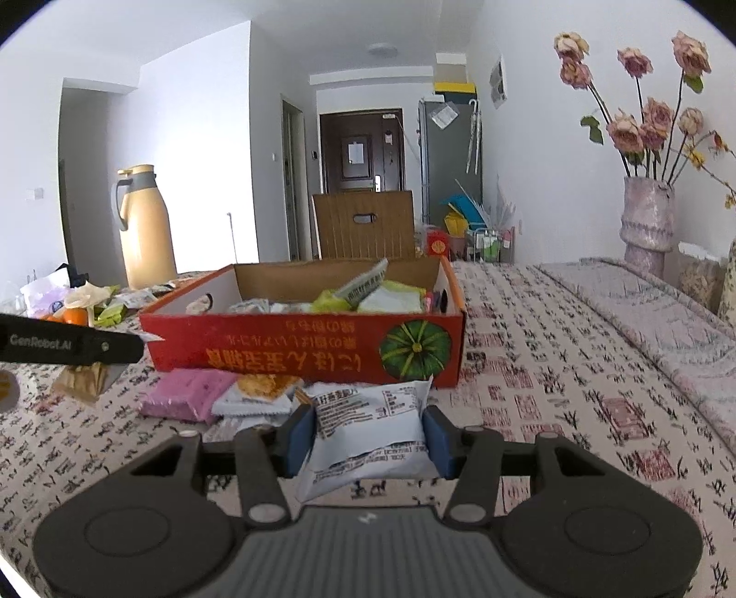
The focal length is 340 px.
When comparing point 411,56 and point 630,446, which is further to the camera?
point 411,56

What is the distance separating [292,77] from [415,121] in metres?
1.782

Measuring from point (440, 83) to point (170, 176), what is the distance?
272.5 cm

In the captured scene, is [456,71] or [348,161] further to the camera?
[348,161]

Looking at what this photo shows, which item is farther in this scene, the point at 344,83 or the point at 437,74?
the point at 344,83

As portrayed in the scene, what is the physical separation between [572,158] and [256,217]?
2506 mm

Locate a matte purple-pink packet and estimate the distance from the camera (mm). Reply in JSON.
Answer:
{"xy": [189, 396], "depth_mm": 248}

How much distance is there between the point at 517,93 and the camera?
1.476m

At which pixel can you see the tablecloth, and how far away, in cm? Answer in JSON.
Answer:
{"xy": [552, 391], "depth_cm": 27.1}

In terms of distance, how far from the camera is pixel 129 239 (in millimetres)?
651

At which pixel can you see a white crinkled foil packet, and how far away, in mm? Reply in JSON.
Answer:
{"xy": [368, 423], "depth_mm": 128}

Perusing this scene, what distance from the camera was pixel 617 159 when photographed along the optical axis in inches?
28.73

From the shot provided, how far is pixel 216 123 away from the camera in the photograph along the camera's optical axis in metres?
2.383

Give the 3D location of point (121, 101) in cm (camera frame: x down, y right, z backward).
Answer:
(-245.3, -263.7, -227.2)

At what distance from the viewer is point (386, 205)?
1286 mm

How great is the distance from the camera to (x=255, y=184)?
2.670 m

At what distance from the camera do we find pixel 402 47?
286.3cm

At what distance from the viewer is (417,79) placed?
364.3cm

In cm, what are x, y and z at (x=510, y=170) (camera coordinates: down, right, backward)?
(-103.2, 90.5, -188.3)

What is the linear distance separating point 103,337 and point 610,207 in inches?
47.15
